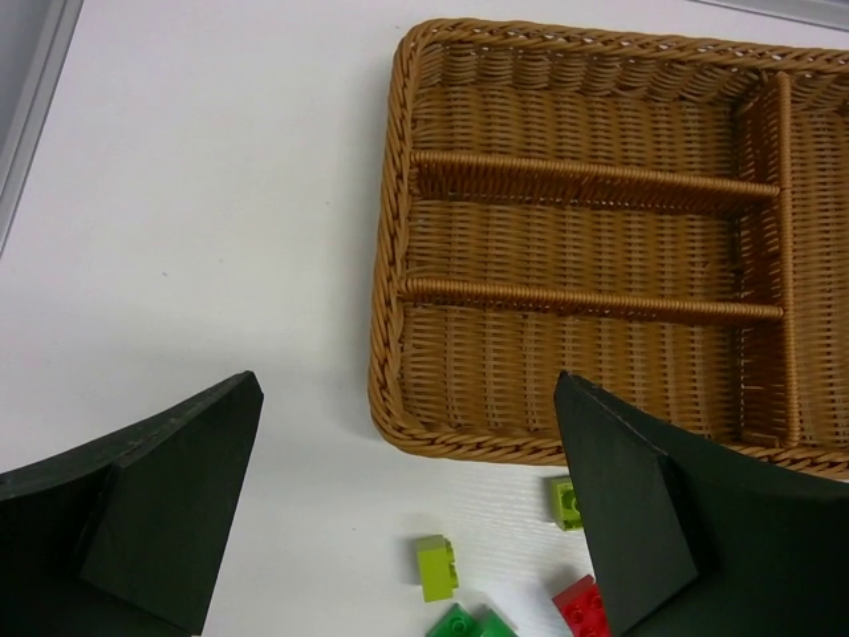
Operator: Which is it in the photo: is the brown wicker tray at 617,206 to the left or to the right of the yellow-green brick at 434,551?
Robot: right
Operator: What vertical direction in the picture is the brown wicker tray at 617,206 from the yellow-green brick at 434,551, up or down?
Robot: up
